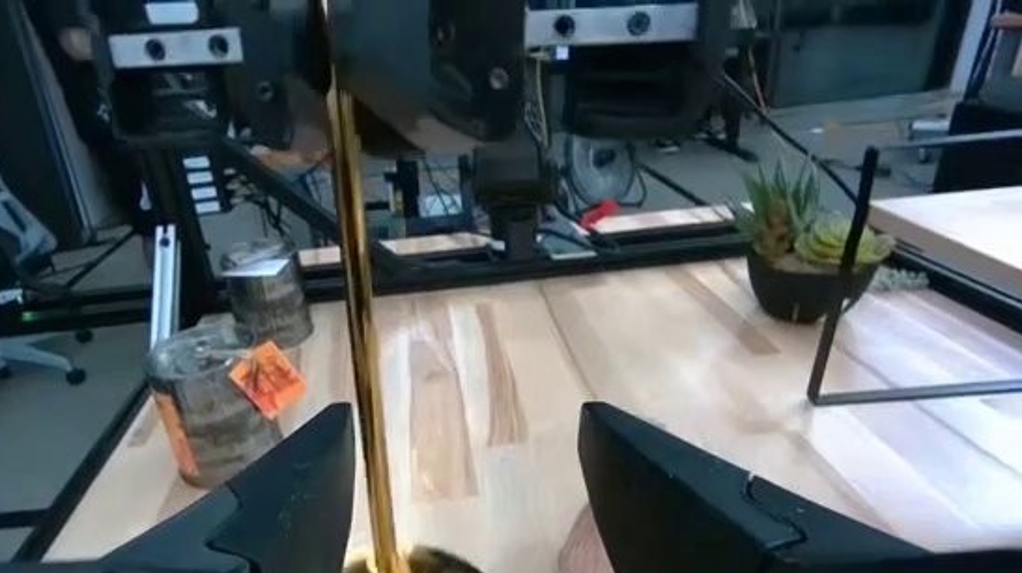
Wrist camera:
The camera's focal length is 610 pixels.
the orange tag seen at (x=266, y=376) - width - 3.5 centimeters
